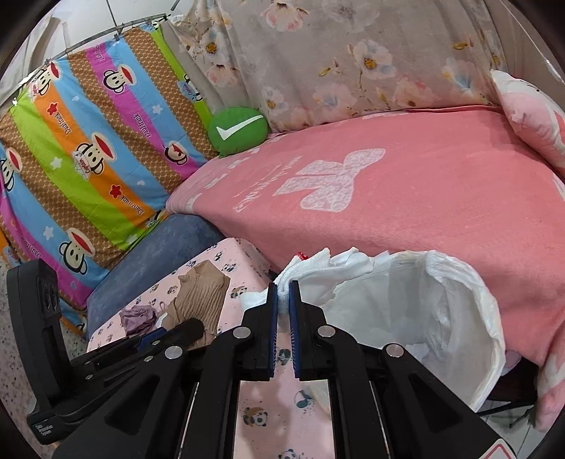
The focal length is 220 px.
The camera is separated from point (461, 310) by 21.3cm.
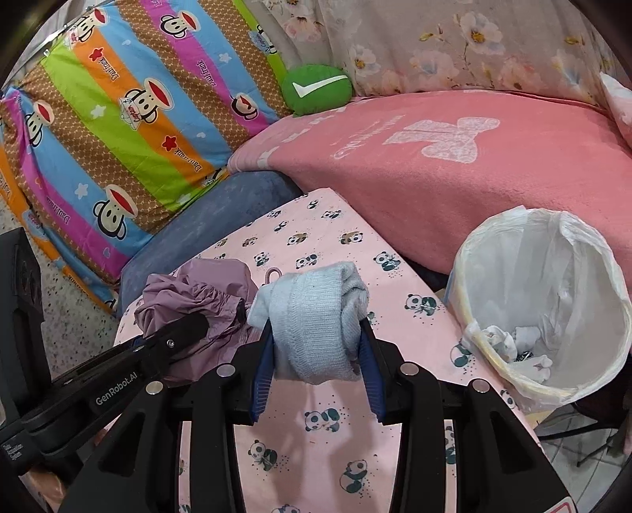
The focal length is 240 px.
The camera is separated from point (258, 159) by 81.4cm.
